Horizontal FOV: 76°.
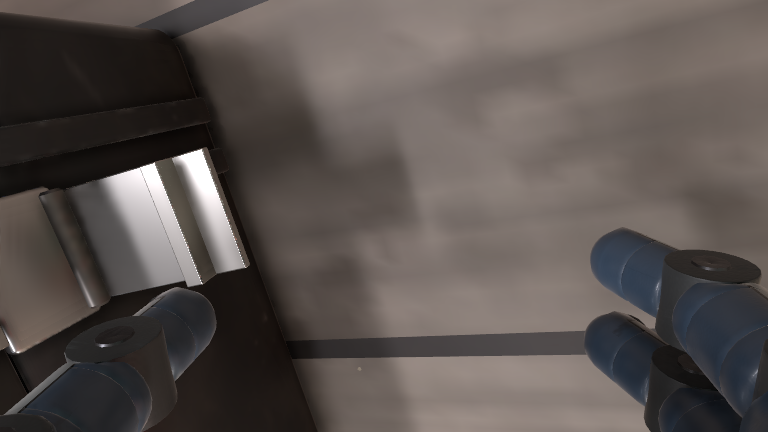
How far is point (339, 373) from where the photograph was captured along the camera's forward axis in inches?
10.59

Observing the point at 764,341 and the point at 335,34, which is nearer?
the point at 764,341

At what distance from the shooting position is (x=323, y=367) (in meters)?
0.272

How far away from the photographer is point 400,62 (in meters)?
0.202

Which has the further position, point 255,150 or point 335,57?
point 255,150

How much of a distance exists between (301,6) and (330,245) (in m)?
0.110

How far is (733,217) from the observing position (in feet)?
0.577

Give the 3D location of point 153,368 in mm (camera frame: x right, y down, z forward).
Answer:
(-48, 32, 101)

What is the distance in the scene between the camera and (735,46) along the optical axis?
0.160 metres

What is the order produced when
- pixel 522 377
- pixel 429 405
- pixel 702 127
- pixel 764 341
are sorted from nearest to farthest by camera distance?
pixel 764 341 → pixel 702 127 → pixel 522 377 → pixel 429 405

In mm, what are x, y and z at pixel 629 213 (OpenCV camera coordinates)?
(94, -1, 188)

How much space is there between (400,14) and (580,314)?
145 millimetres

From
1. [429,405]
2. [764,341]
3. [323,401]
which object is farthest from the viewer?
[323,401]

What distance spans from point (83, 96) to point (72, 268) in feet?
0.222

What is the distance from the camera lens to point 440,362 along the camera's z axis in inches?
9.53

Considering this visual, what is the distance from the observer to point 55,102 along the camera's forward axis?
0.175 meters

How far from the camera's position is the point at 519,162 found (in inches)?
7.77

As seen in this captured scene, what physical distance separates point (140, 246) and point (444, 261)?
0.125m

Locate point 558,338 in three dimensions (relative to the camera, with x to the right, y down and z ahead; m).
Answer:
(0.077, 0.054, 0.215)

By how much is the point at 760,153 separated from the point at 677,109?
0.030 m

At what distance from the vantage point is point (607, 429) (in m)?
0.220

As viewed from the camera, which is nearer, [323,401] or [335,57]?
[335,57]
